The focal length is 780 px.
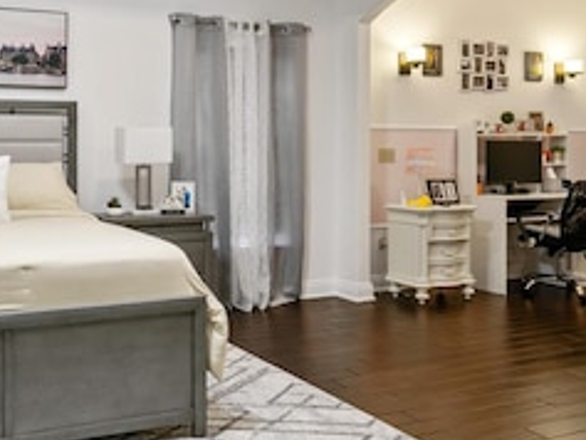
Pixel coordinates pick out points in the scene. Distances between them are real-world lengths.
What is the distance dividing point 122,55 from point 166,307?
269cm

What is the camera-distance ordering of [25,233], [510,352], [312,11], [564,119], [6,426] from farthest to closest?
1. [564,119]
2. [312,11]
3. [510,352]
4. [25,233]
5. [6,426]

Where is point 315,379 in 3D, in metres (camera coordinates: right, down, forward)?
(0.10, 0.83, 4.28)

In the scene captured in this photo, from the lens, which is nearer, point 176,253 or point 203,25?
point 176,253

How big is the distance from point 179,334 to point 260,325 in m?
2.22

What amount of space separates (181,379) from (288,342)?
1.76m

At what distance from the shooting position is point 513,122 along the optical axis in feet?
24.7

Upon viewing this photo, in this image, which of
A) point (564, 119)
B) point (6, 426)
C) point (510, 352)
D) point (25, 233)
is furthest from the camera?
point (564, 119)

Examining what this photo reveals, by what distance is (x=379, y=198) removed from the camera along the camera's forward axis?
691cm

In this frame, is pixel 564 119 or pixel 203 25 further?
pixel 564 119

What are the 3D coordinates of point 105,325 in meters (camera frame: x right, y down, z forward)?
(-0.76, 0.42, 3.11)

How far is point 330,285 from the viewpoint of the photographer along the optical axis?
257 inches

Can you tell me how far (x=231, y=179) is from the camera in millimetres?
5787

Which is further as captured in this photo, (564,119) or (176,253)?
(564,119)

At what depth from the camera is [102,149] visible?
209 inches

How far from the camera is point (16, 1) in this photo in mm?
4905

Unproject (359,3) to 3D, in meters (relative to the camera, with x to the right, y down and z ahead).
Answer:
(0.50, -1.70, 6.04)

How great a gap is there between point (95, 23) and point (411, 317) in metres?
3.10

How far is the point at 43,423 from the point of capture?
302cm

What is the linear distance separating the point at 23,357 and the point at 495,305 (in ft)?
14.2

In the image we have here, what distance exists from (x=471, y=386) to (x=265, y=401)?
112 cm

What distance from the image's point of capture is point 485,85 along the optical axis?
741cm

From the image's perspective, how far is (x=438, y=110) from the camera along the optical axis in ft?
23.5
